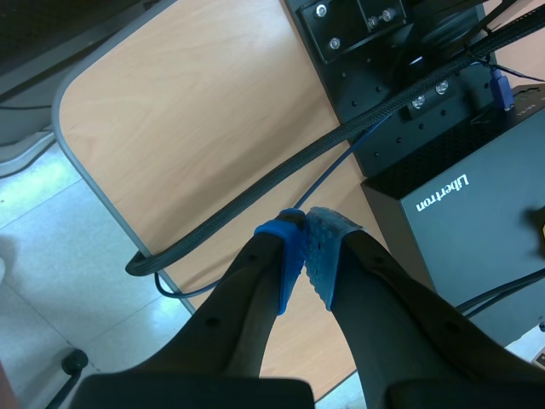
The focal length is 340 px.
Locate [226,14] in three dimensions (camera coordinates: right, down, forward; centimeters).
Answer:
(-4.4, -17.9, 30.3)

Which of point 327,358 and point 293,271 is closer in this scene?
point 293,271

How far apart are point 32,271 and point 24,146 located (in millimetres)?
388

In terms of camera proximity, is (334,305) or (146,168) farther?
(146,168)

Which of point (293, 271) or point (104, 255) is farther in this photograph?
point (104, 255)

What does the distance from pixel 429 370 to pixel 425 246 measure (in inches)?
11.40

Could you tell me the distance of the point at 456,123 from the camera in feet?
1.239

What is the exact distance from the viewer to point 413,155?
0.368 meters

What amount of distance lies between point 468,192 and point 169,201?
0.295 metres

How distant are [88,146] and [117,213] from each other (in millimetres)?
69

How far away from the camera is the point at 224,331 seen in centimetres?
6.7

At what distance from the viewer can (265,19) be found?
1.022 feet

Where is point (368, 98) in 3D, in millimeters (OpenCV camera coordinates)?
(97, -117, 347)

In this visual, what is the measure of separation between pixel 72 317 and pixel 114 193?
39.51 inches

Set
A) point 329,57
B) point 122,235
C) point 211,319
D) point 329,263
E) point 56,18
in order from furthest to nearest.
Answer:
1. point 122,235
2. point 56,18
3. point 329,57
4. point 329,263
5. point 211,319

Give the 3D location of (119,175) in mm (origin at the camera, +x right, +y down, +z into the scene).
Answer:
(-150, -34, 321)

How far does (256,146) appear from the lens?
0.343 m

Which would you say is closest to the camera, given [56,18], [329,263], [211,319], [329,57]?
[211,319]

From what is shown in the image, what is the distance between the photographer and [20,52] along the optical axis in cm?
41.8

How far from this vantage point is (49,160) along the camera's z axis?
37.71 inches

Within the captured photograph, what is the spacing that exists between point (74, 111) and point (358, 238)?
0.298 m

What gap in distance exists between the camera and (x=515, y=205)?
0.338m

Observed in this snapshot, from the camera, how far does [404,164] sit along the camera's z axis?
36.3cm
